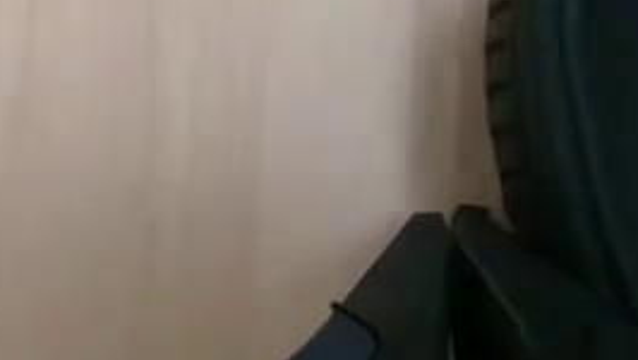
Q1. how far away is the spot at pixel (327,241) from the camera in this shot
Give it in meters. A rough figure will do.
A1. 0.11 meters

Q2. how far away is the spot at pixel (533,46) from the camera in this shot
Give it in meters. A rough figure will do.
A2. 0.10 meters

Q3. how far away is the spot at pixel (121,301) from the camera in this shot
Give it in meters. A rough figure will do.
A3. 0.11 meters

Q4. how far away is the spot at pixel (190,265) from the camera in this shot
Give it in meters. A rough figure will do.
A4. 0.11 meters

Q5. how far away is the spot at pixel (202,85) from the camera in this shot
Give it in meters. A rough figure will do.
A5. 0.11 meters

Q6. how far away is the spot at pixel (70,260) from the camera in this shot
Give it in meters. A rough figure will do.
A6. 0.11 meters

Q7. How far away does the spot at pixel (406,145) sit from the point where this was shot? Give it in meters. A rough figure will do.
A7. 0.11 meters

